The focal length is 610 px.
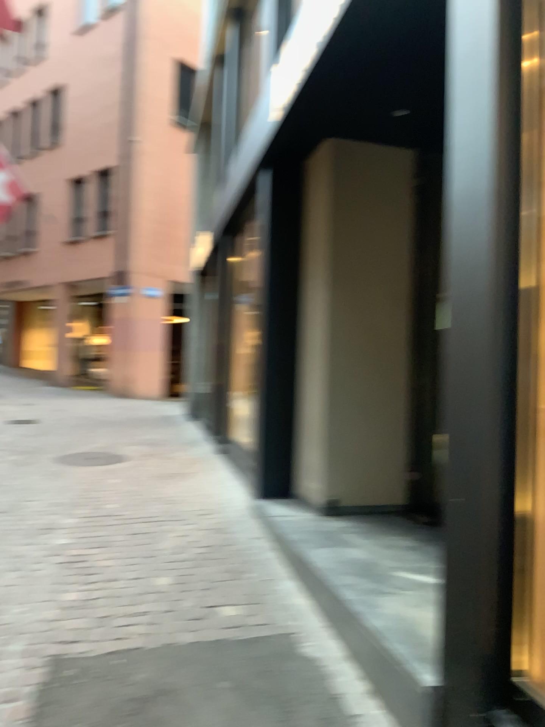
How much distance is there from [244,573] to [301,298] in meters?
2.14

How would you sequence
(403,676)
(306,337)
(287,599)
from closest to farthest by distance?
(403,676) → (287,599) → (306,337)

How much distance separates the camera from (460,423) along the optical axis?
5.50 ft

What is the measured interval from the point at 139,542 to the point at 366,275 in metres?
2.33

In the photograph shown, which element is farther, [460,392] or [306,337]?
[306,337]

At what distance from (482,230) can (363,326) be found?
2604mm

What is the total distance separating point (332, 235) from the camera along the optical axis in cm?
425

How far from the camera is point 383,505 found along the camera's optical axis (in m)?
4.24

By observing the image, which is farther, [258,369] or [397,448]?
[258,369]

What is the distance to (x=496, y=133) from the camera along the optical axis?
1.67 metres

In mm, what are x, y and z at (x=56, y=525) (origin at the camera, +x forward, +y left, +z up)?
(4035, 1420, -1123)

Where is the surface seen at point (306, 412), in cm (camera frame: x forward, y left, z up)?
(423, -24, -39)

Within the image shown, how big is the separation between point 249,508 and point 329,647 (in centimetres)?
209

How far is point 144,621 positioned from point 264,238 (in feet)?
9.60

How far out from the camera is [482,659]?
1.65m

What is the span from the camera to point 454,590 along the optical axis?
1.72 m

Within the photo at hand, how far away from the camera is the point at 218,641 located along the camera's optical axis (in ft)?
8.48

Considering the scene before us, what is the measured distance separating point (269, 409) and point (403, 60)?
255 cm

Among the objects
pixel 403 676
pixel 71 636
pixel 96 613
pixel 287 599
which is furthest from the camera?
pixel 287 599

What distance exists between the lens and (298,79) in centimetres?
346

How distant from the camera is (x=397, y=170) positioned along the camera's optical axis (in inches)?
173

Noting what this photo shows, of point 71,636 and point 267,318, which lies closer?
point 71,636

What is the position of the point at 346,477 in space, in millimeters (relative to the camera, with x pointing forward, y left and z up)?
(4211, -517, -839)
